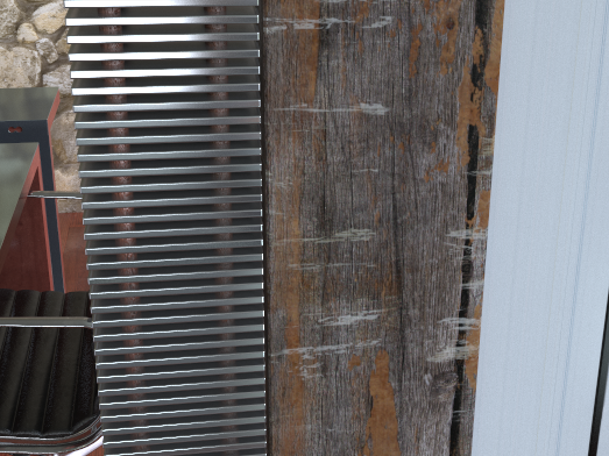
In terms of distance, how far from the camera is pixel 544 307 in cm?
74

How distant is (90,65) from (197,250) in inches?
5.5

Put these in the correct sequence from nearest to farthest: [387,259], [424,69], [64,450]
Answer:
[424,69]
[387,259]
[64,450]

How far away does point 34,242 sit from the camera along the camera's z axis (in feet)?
8.23

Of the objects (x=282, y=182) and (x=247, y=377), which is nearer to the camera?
(x=282, y=182)

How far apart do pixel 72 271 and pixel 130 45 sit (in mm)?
2901

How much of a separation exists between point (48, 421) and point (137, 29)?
149 centimetres

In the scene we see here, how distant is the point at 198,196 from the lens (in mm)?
657

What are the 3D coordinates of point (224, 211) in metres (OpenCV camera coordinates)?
(-0.05, -0.01, 0.66)

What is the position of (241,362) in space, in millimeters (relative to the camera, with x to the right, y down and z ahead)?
(-42, 92, 717)

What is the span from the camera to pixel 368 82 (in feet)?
2.12

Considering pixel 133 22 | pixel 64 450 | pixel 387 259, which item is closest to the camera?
pixel 133 22

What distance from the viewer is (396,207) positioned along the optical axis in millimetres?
685

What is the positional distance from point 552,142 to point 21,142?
2.12 meters

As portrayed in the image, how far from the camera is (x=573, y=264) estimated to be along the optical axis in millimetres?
730

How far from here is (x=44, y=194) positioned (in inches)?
91.4

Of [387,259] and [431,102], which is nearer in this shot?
[431,102]

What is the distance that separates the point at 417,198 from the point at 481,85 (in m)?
0.09

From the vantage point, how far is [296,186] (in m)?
0.67

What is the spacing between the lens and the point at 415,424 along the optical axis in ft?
2.50

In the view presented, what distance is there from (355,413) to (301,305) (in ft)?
0.33

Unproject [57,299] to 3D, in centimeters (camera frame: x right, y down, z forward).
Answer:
(-55, 16, 238)

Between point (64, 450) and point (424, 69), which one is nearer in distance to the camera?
point (424, 69)
